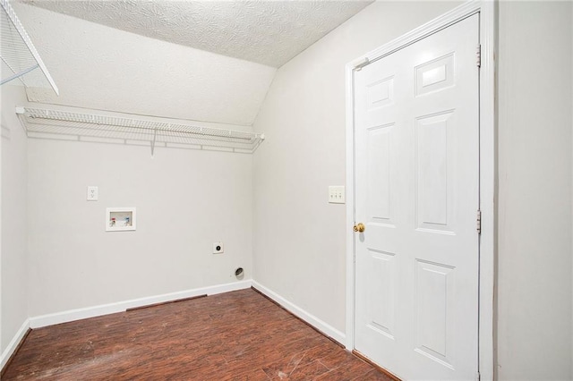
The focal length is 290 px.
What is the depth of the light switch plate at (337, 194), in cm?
211.9
